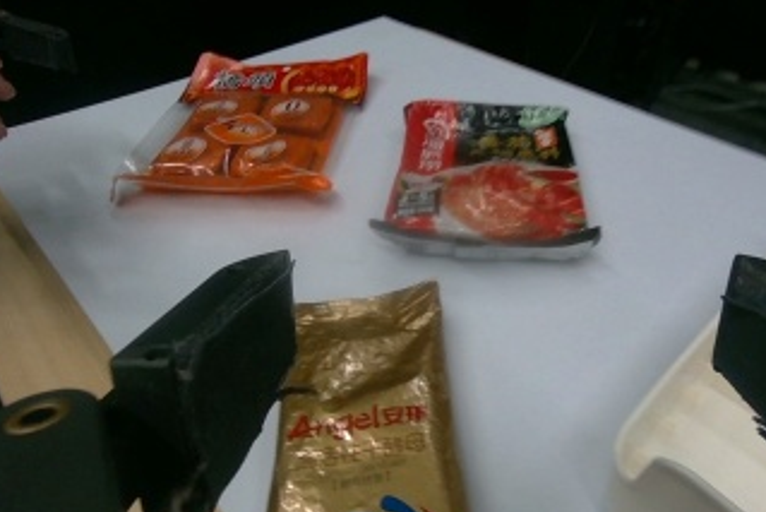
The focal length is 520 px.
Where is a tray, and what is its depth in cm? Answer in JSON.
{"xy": [709, 491], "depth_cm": 16.2}
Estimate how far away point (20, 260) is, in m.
0.36
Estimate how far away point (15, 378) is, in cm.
29.3
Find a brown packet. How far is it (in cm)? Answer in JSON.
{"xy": [366, 484], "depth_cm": 22.5}
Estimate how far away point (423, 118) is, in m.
0.46
